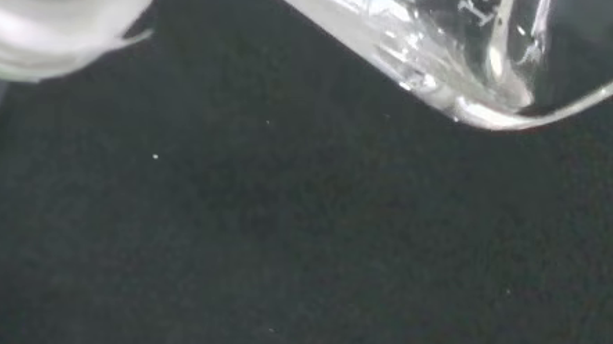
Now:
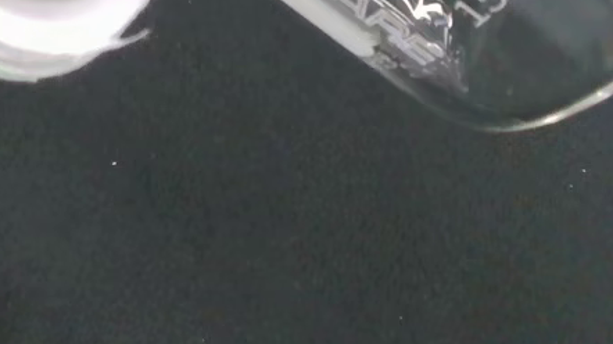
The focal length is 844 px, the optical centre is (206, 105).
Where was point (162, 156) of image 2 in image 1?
[207, 144]
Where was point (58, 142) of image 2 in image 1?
[92, 140]
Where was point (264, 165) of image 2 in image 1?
[323, 144]
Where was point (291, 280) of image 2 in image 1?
[369, 261]
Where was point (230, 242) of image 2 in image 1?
[293, 225]
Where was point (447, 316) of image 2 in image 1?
[566, 287]
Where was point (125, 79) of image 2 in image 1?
[159, 73]
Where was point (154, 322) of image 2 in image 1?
[213, 314]
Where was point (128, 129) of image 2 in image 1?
[166, 121]
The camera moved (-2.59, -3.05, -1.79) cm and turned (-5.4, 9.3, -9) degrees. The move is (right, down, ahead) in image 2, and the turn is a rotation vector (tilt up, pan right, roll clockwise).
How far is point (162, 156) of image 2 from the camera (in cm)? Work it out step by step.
Same point in image 1: (207, 144)
Lens distortion: small
With the camera's turn undone = (207, 144) rotated by (5.4, -9.3, 9) degrees = (69, 53)
Shift in y = 53 - 156 = -103 px
Pixels from centre = 53 - 105 = -52 px
Depth = (focal length * move down - pixels from centre * move ahead) / shift = (844 * (-3.05) - (-52) * (-1.79)) / (-103) = (-2574.2 - 93.08) / (-103) = -2667.28 / (-103) = 25.9 cm
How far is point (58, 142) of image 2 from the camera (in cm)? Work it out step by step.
Same point in image 1: (92, 140)
Lens distortion: small
With the camera's turn undone = (92, 140) rotated by (5.4, -9.3, 9) degrees = (-50, 30)
Shift in y = 30 - 142 = -112 px
Pixels from centre = 30 - 105 = -75 px
Depth = (focal length * move down - pixels from centre * move ahead) / shift = (844 * (-3.05) - (-75) * (-1.79)) / (-112) = (-2574.2 - 134.25) / (-112) = -2708.45 / (-112) = 24.2 cm
